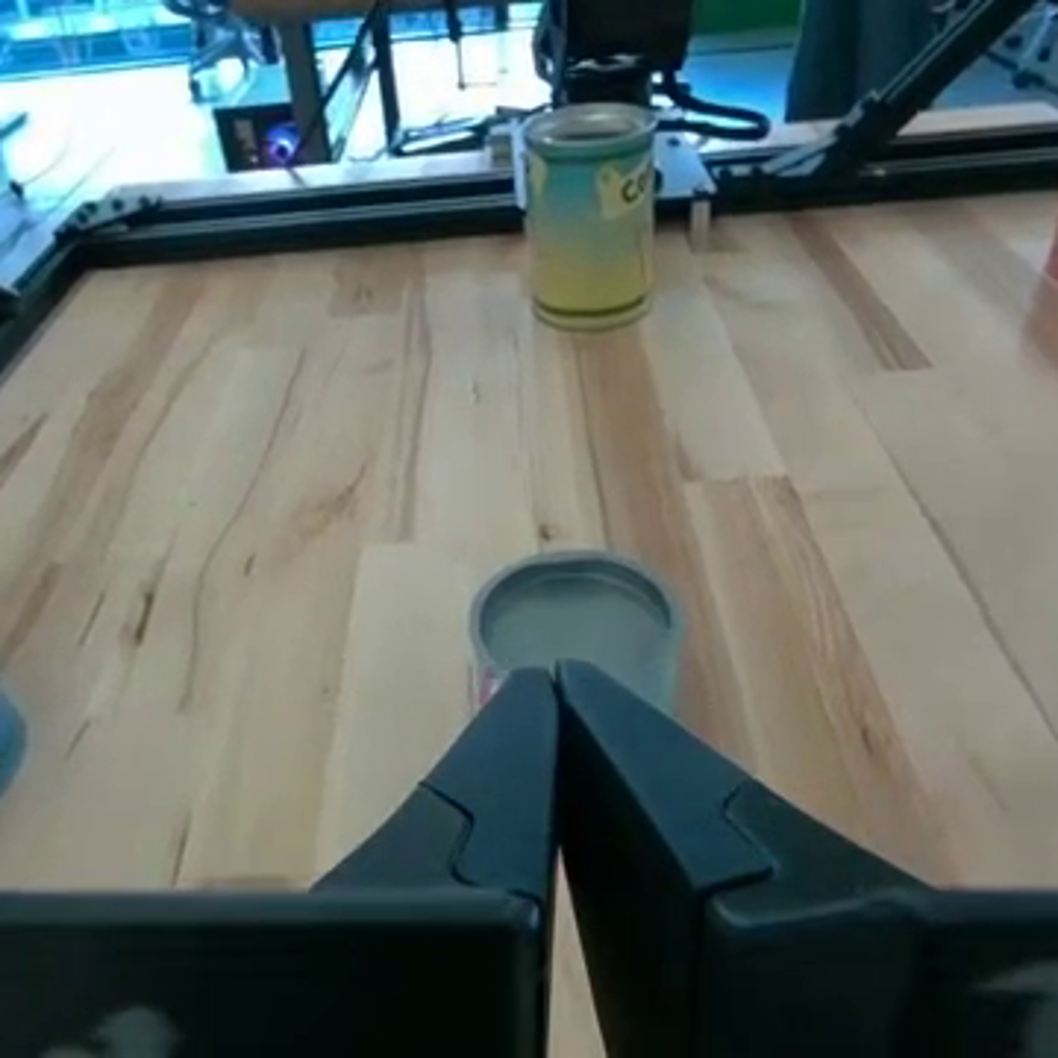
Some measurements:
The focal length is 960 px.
The striped can at pixel [589, 142] length (m)? Number only.
=> 0.114
